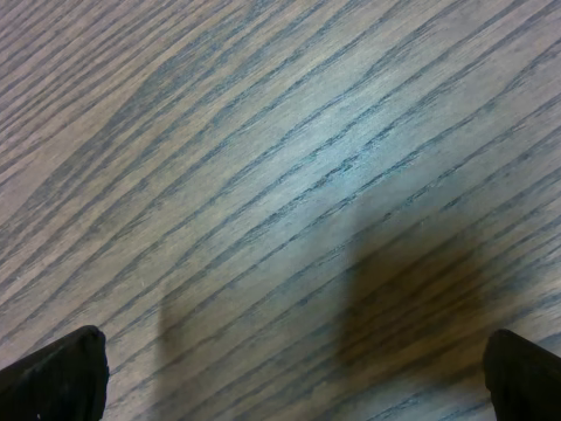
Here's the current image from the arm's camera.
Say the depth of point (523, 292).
Around 104 mm
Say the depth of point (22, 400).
Around 68 mm
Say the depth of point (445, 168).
Around 110 mm
